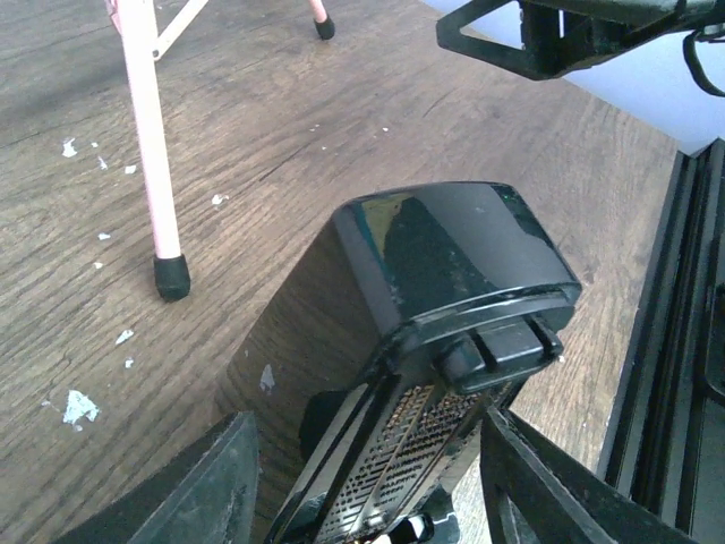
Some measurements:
1. Work out whether point <117, 92> or point <685, 478> is the more distant one.
A) point <117, 92> B) point <685, 478>
A
2. Check which of point <155, 210> and point <416, 323> is farther from the camera.
A) point <416, 323> B) point <155, 210>
B
3. If you measured straight from point <691, 270> to point <540, 88> with a ruler, what would you get?
A) 0.409 meters B) 0.275 meters
B
4. If I'm looking through this camera, how far away is point <540, 88>?
A) 0.537 meters B) 0.256 meters
A
5. Looking at this photo, what's the depth of point <327, 210>?
A) 0.197 meters B) 0.341 meters
B
6. Give me the range from the camera to point <691, 270>.
A) 0.398 meters B) 0.652 meters
A
7. How far is point <327, 210> from point <685, 478>?
A) 0.299 meters B) 0.559 meters
A
